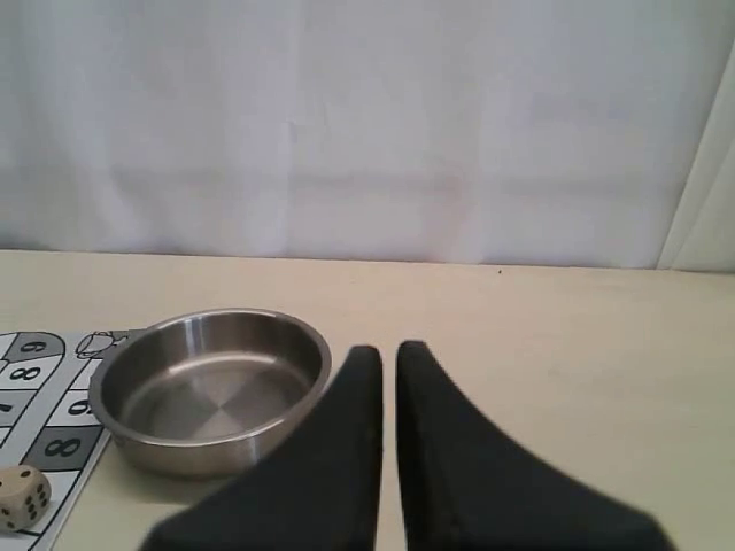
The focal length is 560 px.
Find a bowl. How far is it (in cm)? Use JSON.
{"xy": [207, 449], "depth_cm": 36.7}
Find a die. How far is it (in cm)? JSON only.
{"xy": [21, 497], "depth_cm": 35.0}
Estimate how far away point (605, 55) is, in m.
0.606
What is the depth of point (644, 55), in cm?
60.5
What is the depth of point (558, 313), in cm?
62.5
